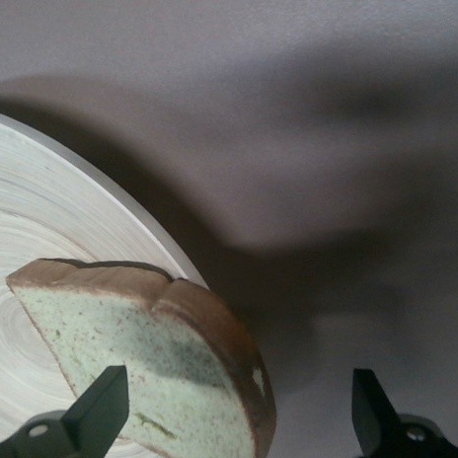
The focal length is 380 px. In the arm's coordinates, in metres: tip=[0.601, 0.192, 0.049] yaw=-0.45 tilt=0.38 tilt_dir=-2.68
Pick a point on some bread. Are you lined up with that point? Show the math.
Bread: at (199, 387)
Spot straight below the gripper: (243, 377)
Gap right in the image ≈ -0.018 m
Gap up in the image ≈ -0.003 m
Image right, in the arm's axes = (cos(yaw), sin(yaw)) = (cos(-0.45), sin(-0.45)) = (0.900, -0.435)
Image up, in the arm's axes = (-sin(yaw), cos(yaw)) = (0.435, 0.900)
Move = gap right · image right + gap up · image up = -0.018 · (0.900, -0.435) + (-0.003) · (0.435, 0.900) = (-0.018, 0.005) m
Goal = tip + move = (0.601, 0.192) + (-0.018, 0.005) = (0.583, 0.197) m
Distance to move = √((-0.018)² + 0.005²) = 0.019 m
Lined up (within 0.02 m)? 0.019 < 0.02, so yes
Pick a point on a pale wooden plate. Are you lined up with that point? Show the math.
Pale wooden plate: at (28, 201)
Spot straight below the gripper: (243, 377)
Gap right in the image ≈ -0.120 m
Gap up in the image ≈ 0.062 m
Image right, in the arm's axes = (cos(yaw), sin(yaw)) = (cos(-0.45), sin(-0.45)) = (0.900, -0.435)
Image up, in the arm's axes = (-sin(yaw), cos(yaw)) = (0.435, 0.900)
Move = gap right · image right + gap up · image up = -0.120 · (0.900, -0.435) + 0.062 · (0.435, 0.900) = (-0.081, 0.108) m
Goal = tip + move = (0.601, 0.192) + (-0.081, 0.108) = (0.520, 0.300) m
Distance to move = √((-0.081)² + 0.108²) = 0.135 m
Lined up (within 0.02 m)? 0.135 ≥ 0.02, so no
